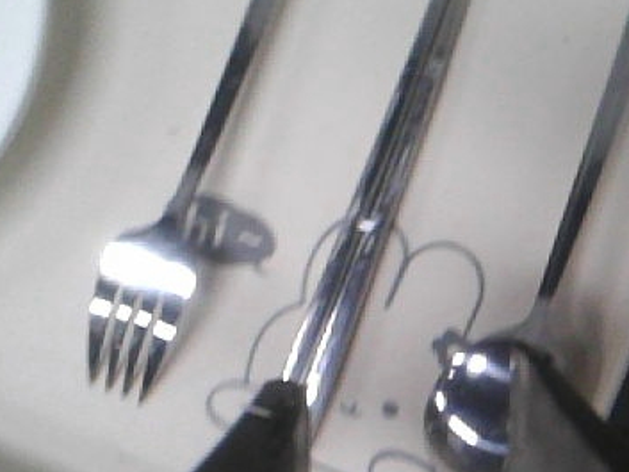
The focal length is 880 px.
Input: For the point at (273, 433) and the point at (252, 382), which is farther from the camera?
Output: The point at (252, 382).
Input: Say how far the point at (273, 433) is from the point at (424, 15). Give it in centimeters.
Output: 16.4 centimetres.
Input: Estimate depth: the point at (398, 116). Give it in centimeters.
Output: 23.5 centimetres.
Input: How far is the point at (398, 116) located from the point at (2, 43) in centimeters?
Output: 11.0 centimetres.
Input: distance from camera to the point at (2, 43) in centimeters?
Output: 24.9 centimetres.
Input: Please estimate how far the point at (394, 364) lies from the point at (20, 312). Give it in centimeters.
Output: 10.3 centimetres.
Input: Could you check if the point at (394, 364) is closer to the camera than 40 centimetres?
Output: Yes.
